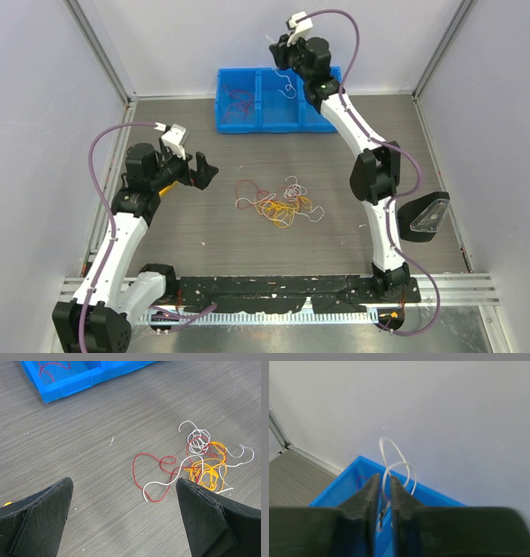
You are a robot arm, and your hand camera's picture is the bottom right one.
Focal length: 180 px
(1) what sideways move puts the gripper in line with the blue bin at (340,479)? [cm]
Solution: left by 10.9 cm
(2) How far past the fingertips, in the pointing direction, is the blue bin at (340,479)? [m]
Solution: 0.146 m
